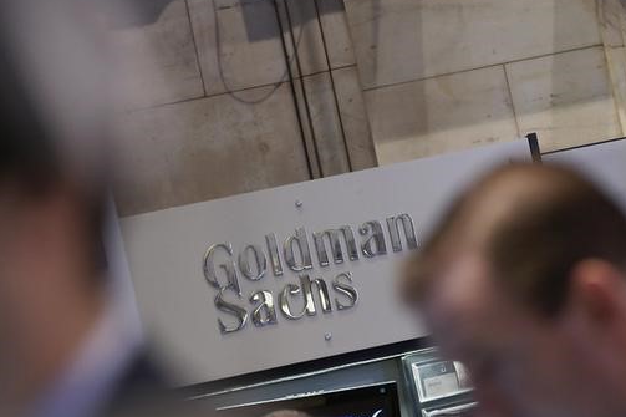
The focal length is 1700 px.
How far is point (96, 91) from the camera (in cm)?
127.9
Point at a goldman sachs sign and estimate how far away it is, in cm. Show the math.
Position in the image: (298, 270)
Edges: (213, 298), (415, 233)
Span in pixels = √((415 - 213)² + (298 - 233)²) = 212 px
Actual span ≈ 41.6 cm
Depth = focal length · actual span / span in pixels = 1700 · 41.6 / 212 = 333.6 cm
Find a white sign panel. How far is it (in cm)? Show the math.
Position in the image: (290, 267)
Edges: (144, 323), (529, 158)
Span in pixels = √((529 - 144)² + (323 - 158)²) = 419 px
Actual span ≈ 82.1 cm
Depth = focal length · actual span / span in pixels = 1700 · 82.1 / 419 = 333.1 cm
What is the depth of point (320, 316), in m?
3.322
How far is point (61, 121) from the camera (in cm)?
127.5
